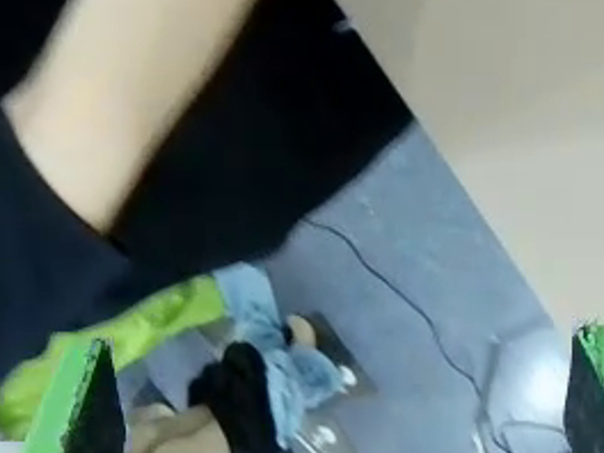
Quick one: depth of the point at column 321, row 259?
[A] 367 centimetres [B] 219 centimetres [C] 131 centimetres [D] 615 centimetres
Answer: B
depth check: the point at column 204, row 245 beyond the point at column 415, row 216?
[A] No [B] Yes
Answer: A
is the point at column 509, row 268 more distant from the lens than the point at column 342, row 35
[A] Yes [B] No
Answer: A
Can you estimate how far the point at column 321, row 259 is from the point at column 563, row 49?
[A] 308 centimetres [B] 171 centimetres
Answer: B
